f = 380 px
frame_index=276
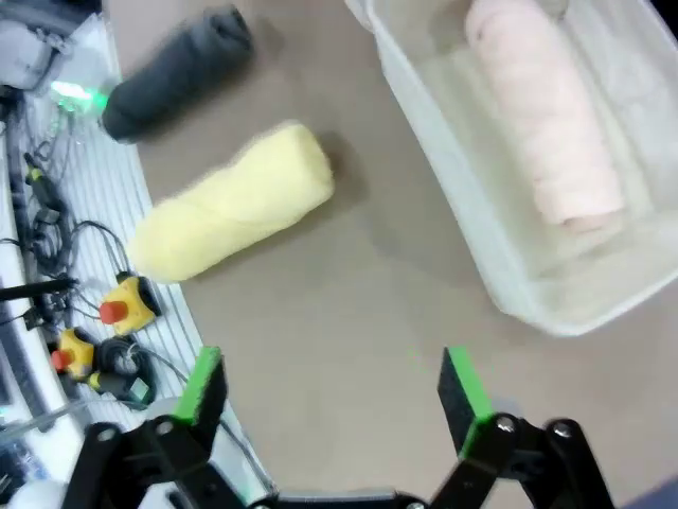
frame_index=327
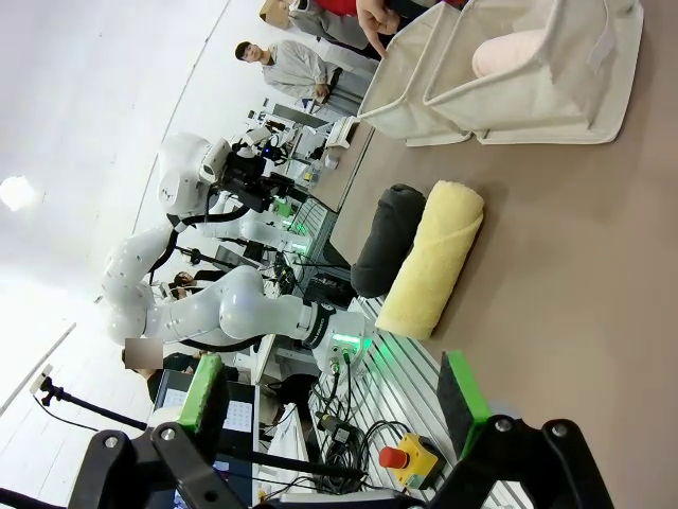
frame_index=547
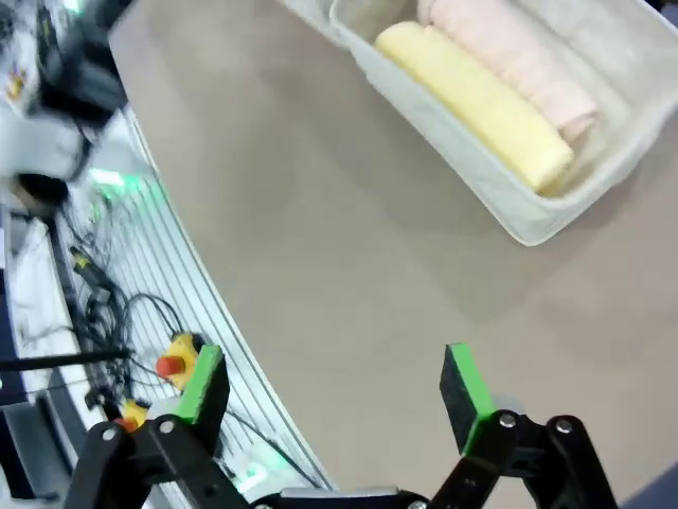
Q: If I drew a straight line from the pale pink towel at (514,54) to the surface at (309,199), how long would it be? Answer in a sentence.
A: The estimated distance from the surface at (309,199) to the pale pink towel at (514,54) is 27.0 cm.
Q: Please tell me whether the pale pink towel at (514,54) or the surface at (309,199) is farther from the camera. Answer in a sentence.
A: Between the pale pink towel at (514,54) and the surface at (309,199), the object deeper in the scene is the surface at (309,199).
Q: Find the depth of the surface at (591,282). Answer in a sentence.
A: The camera's distance to the surface at (591,282) comes out to 31.5 cm.
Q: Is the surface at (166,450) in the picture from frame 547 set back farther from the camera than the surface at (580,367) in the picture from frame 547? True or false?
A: False.
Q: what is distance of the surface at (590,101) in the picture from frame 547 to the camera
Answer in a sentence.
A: Looking through the camera, the surface at (590,101) in the picture from frame 547 is about 26.9 cm away.
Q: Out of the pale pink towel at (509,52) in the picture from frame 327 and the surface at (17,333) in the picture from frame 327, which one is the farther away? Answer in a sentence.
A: Ranking the pale pink towel at (509,52) in the picture from frame 327 and the surface at (17,333) in the picture from frame 327 by depth, the farther comes out as the surface at (17,333) in the picture from frame 327.
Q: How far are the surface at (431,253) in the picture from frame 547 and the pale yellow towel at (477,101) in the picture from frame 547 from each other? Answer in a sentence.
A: Measured in 3D, the distance from the surface at (431,253) in the picture from frame 547 to the pale yellow towel at (477,101) in the picture from frame 547 is 16.1 cm.
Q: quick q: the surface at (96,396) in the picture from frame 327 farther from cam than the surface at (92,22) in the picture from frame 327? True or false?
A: False.
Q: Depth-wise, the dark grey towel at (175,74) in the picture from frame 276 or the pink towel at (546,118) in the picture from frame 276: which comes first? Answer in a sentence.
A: From the camera's viewpoint, the closer of the dark grey towel at (175,74) in the picture from frame 276 and the pink towel at (546,118) in the picture from frame 276 is the pink towel.
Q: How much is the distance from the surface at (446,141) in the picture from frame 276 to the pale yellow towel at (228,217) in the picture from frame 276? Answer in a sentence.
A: From the surface at (446,141) in the picture from frame 276 to the pale yellow towel at (228,217) in the picture from frame 276 it is 20.0 cm.
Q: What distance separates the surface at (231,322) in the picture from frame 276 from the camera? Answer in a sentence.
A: The estimated depth of the surface at (231,322) in the picture from frame 276 from the camera is 41.7 cm.
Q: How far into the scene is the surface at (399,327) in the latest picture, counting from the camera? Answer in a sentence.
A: The distance from the camera to the surface at (399,327) in the latest picture is 38.9 cm.
